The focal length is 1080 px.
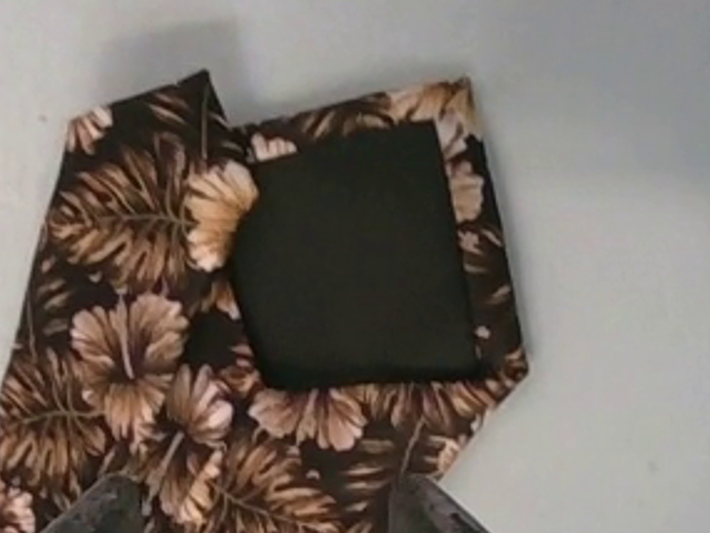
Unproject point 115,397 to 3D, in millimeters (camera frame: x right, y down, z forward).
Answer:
(-48, 26, 209)

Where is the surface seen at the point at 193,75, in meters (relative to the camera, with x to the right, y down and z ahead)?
(-0.031, -0.036, 0.206)

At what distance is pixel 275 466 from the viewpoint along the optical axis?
0.20 metres

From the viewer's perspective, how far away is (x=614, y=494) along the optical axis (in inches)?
7.87

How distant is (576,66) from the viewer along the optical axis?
0.666 feet

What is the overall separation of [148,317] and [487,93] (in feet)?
0.25

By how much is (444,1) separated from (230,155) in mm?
49

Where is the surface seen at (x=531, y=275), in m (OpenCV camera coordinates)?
(0.032, 0.002, 0.204)

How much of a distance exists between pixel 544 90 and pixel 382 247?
0.134 feet

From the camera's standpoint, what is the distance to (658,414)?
0.652 feet

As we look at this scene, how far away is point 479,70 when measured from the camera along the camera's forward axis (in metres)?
0.21

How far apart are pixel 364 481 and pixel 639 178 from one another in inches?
2.92

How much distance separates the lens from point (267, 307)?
8.22 inches

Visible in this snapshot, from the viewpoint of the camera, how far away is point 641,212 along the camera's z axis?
7.89 inches

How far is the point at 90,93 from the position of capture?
223 mm

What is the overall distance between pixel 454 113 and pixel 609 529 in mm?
82

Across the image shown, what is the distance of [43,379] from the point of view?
0.699ft
